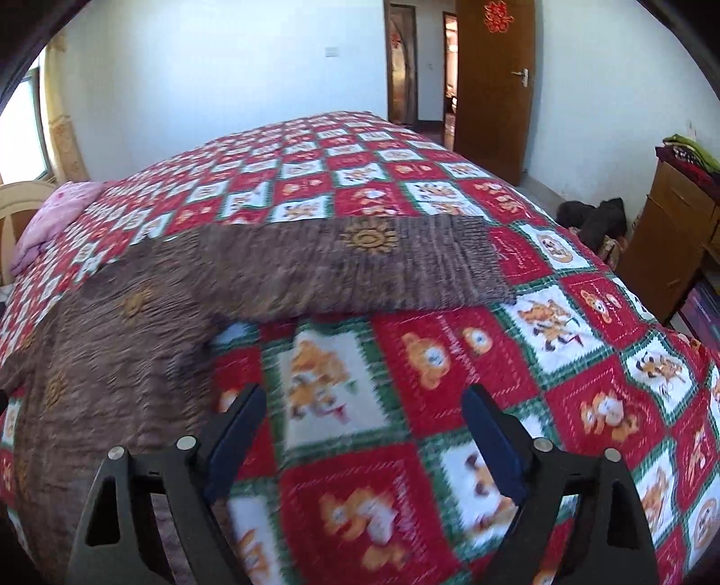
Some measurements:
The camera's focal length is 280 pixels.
viewer distance to point (389,509) (millimetres)	118
point (519,278) distance from viewpoint (millimetres)	218
point (401,512) distance to camera (millimetres)	117
real distance point (450,132) to point (401,512) (millimetres)	4320
